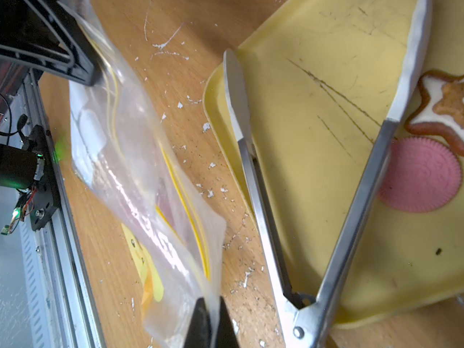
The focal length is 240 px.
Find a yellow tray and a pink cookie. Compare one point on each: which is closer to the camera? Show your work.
Yellow tray: at (339, 28), depth ≈ 19.0 cm
Pink cookie: at (421, 183), depth ≈ 14.1 cm
Compare the depths: 14.1 < 19.0
Answer: pink cookie
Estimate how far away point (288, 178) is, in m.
0.186
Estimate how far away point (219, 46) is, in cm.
26.0
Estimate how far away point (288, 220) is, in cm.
17.9
